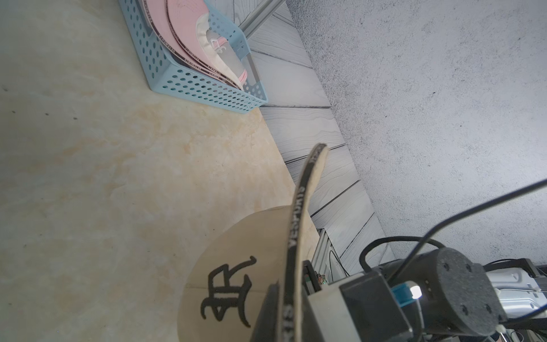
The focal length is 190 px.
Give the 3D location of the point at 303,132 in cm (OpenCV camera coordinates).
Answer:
(8.6, -16.3, 68.3)

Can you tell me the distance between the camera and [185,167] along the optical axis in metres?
0.34

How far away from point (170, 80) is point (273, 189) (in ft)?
1.14

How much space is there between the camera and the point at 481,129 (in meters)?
0.52

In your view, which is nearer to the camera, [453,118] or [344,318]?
[344,318]

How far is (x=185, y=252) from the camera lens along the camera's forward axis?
0.30 metres

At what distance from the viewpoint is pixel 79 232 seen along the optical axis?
20.9 cm

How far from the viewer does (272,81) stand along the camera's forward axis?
65.6 centimetres

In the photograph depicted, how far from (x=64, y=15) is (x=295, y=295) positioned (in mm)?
434

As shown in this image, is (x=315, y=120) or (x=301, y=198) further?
(x=315, y=120)

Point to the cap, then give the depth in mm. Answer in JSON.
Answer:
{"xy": [225, 266], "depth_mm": 133}

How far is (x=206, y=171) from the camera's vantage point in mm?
377

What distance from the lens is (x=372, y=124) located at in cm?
61.2

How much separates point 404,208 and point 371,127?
0.28 metres

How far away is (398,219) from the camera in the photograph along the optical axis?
680 mm

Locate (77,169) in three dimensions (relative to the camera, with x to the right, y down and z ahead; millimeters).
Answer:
(-236, -14, 222)

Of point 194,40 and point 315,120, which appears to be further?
point 315,120

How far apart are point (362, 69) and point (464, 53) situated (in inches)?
9.34
